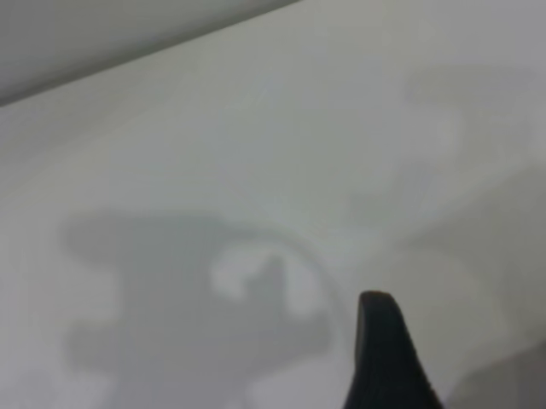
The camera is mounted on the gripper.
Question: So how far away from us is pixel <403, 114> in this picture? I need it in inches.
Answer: 14.5

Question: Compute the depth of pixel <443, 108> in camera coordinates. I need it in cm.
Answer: 37.3

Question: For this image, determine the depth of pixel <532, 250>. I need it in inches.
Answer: 14.3

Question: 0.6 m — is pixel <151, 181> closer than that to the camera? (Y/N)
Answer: Y.

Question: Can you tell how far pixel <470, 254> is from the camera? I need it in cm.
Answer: 35.5

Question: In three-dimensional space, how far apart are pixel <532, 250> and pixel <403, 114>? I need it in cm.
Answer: 12.9

